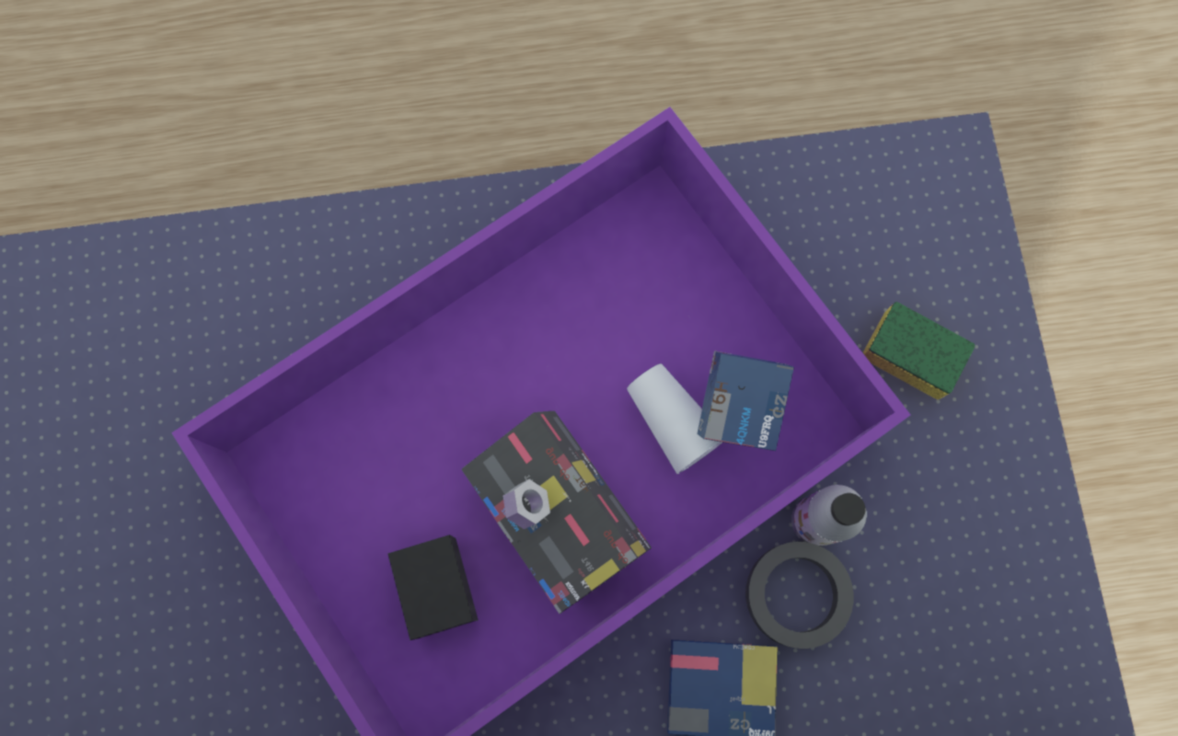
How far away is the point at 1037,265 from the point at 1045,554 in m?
1.047

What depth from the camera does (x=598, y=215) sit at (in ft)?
3.952

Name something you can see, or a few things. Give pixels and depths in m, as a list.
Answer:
- box (721, 689): 1.075 m

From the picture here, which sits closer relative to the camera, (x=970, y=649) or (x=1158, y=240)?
(x=970, y=649)

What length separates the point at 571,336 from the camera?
1174 millimetres

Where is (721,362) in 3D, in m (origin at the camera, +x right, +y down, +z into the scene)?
(0.131, -0.005, 1.053)

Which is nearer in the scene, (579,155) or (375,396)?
(375,396)

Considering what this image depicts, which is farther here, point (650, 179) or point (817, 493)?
point (650, 179)

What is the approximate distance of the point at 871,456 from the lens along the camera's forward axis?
45.23 inches

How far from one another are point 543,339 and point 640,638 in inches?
13.29

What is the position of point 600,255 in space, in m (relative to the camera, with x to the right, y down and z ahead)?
(0.013, -0.127, 1.194)

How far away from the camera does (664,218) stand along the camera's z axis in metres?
1.204

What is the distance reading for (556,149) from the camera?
2.071 metres

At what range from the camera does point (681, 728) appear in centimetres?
106.6

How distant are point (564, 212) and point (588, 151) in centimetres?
95.3

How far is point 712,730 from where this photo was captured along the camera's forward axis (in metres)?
1.066

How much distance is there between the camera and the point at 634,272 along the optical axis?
119.0cm

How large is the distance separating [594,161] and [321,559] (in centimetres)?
50.7
